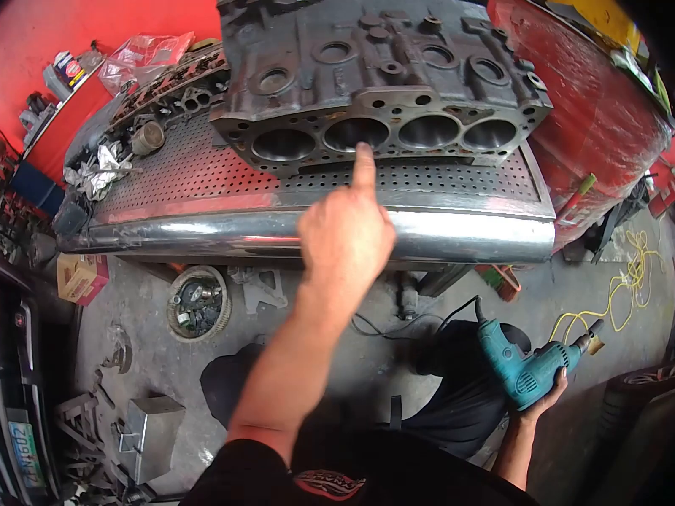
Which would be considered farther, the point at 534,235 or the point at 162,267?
the point at 162,267

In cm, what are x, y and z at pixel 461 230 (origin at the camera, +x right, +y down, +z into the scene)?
(16.0, -2.9, 30.7)

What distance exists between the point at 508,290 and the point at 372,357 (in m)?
0.552

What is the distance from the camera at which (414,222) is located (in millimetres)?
313

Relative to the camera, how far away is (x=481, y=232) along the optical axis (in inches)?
11.99

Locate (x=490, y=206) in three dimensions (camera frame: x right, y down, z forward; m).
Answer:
(0.204, -0.063, 0.297)

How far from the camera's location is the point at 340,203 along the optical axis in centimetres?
22.7

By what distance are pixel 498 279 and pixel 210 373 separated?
92.2cm

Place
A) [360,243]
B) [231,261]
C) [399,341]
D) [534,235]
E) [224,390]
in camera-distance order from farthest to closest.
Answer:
1. [399,341]
2. [231,261]
3. [224,390]
4. [534,235]
5. [360,243]

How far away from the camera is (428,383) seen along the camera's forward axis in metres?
0.748

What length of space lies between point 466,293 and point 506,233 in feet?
2.101

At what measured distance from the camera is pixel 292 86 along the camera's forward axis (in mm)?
215

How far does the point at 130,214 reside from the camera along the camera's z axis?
37.3 centimetres

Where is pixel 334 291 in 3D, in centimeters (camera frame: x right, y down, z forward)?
(-0.3, 3.3, 22.5)

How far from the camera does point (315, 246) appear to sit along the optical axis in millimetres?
236

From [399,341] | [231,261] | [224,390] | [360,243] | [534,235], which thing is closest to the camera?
[360,243]

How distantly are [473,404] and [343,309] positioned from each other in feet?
1.259

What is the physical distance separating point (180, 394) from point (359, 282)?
103.0cm

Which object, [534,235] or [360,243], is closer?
[360,243]

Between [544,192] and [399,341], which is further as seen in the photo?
[399,341]

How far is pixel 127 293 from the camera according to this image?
1.021 metres

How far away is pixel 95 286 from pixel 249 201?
145.5cm

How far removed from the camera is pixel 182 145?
452mm
